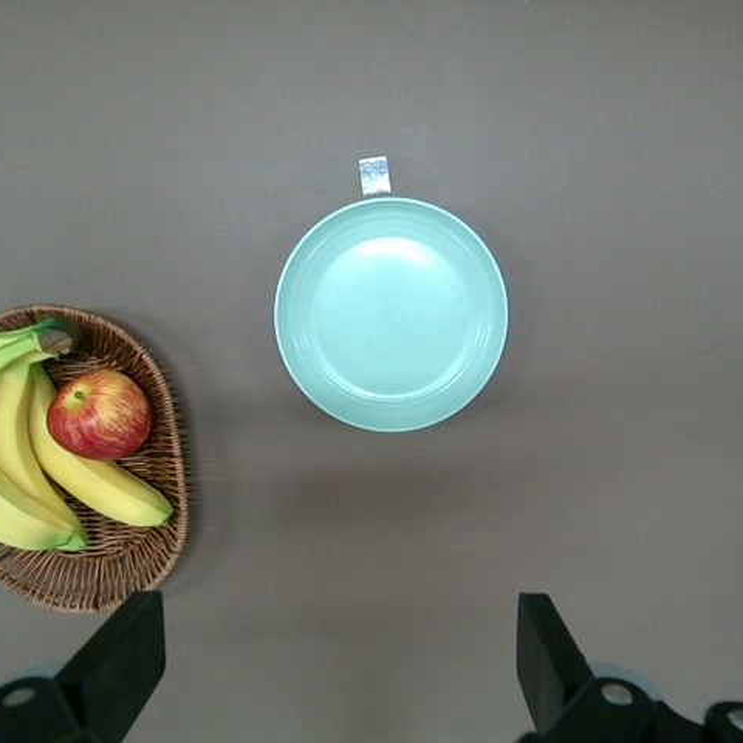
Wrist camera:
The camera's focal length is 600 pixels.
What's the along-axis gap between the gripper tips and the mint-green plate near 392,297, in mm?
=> 371 mm
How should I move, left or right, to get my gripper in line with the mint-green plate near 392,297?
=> right
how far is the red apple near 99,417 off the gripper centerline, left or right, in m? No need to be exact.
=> left 0.22 m
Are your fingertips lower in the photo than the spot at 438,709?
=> no
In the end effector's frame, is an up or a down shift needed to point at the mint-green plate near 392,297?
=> up
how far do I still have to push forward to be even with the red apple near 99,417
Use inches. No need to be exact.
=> 12 in
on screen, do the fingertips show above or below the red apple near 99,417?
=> below
